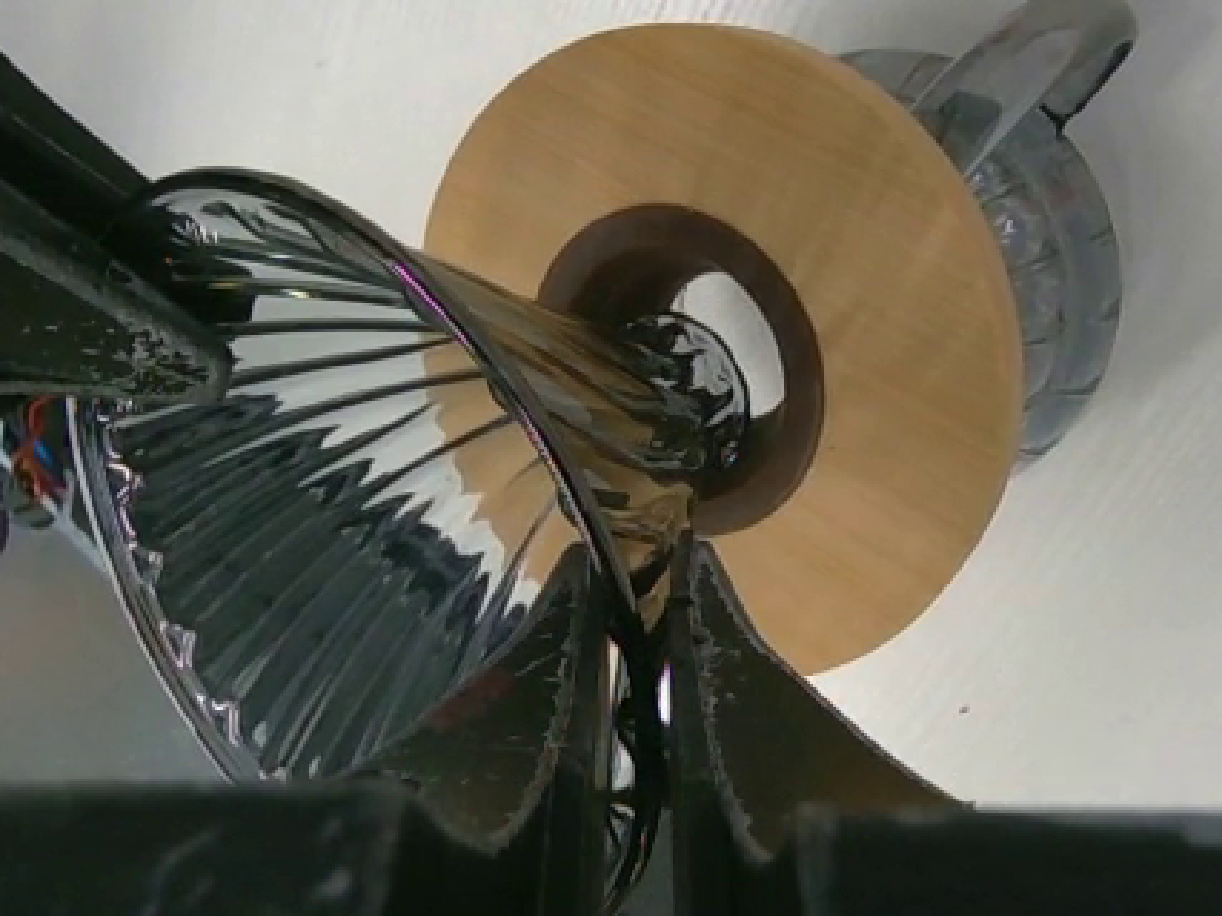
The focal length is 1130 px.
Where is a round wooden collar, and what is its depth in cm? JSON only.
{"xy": [659, 156], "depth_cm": 19.0}
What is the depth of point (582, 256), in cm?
20.4
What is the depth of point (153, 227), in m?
0.144
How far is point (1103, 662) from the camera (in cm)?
28.7
